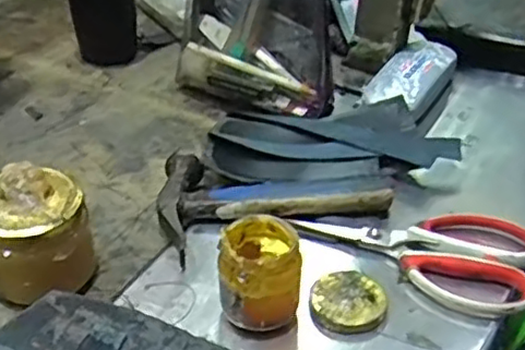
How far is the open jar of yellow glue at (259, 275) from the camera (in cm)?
48.7
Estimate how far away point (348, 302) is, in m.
0.497
